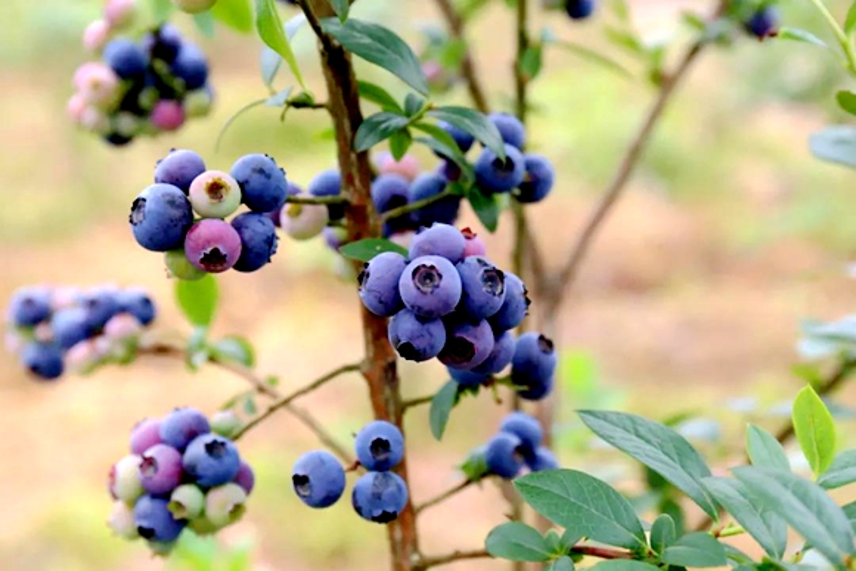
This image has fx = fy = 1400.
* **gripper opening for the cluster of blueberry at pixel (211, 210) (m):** 0.036
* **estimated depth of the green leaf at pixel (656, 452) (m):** 0.319
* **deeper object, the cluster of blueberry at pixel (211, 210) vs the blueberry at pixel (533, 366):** blueberry
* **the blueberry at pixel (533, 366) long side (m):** 0.018
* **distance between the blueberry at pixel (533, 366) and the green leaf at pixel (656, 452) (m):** 0.062
